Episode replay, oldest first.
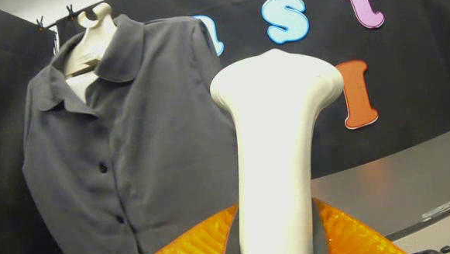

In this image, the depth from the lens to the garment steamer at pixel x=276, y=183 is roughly 11.4 centimeters.
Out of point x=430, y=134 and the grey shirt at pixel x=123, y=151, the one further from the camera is point x=430, y=134.
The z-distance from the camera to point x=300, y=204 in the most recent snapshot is 10.8 centimeters.
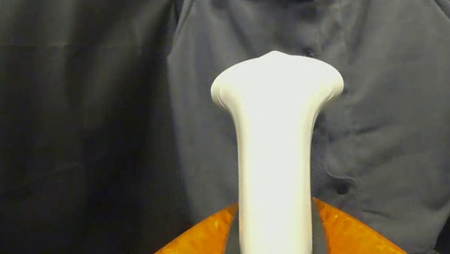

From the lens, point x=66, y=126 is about 63.3 centimeters away.
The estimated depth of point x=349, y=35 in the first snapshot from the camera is 94.9 centimeters.
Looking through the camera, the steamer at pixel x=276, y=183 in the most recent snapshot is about 11.4 centimeters away.
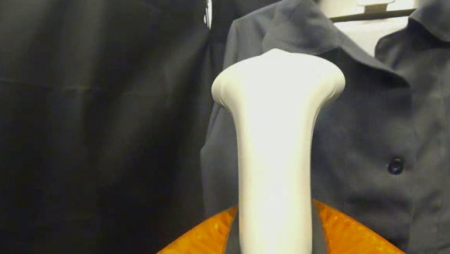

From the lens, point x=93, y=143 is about 62.0 centimeters away.
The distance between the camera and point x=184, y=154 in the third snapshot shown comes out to 95.5 centimeters.
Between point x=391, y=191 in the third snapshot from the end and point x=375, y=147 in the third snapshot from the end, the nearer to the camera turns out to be point x=391, y=191 in the third snapshot from the end.
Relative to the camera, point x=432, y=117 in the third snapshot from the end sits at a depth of 90.2 centimeters.
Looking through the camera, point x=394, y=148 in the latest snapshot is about 20.2 centimeters away.
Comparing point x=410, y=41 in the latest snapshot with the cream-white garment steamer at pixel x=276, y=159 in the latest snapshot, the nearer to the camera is the cream-white garment steamer at pixel x=276, y=159 in the latest snapshot.
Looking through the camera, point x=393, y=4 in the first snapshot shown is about 90.8 centimeters away.
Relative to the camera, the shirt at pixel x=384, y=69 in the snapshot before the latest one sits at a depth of 26.1 centimeters.
